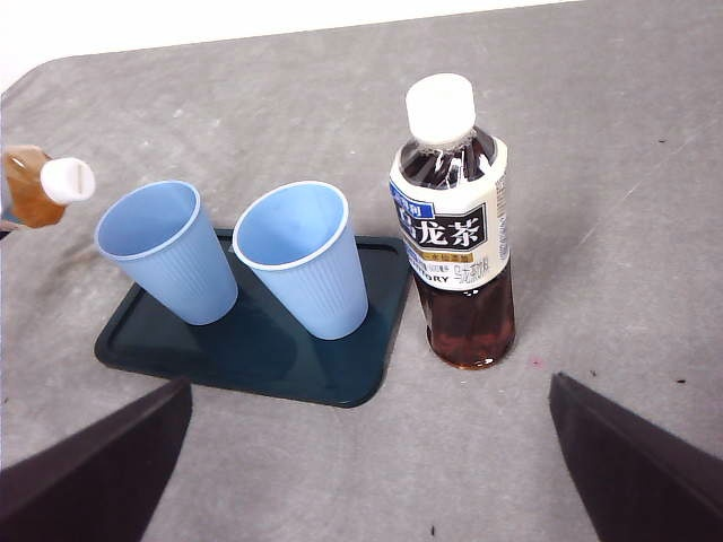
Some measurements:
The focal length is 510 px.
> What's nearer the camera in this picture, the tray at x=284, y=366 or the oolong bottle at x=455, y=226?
The oolong bottle, by the look of it.
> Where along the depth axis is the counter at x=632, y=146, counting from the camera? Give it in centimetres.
Somewhere near 46.9 centimetres.
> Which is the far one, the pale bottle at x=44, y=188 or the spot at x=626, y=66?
I think the spot at x=626, y=66.
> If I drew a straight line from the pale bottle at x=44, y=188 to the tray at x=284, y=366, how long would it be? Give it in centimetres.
22.3 centimetres or so.
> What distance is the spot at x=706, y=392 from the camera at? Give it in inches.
Close to 12.7 inches.
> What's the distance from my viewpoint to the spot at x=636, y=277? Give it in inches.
About 15.1 inches.
